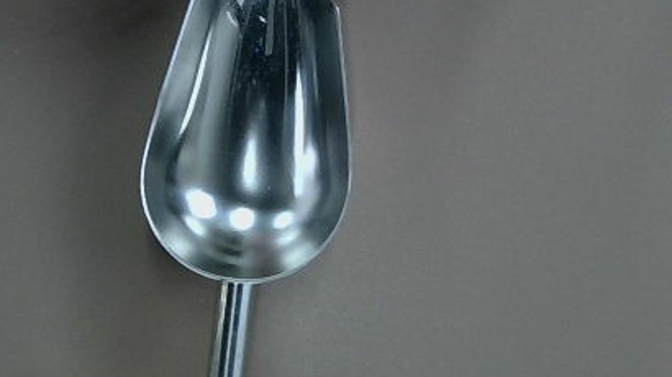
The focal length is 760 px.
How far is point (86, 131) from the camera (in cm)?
38.8
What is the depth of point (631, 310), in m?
0.407
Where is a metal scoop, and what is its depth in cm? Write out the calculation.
Pixel: (245, 171)
Edges: (144, 196), (321, 249)
Size in pixels = sqrt((321 - 144)^2 + (249 - 196)^2) = 185 px
Actual size ≈ 8.6 cm
Distance = focal length * actual size / size in pixels = 760 * 8.6 / 185 = 35.3 cm
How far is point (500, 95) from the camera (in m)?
0.387
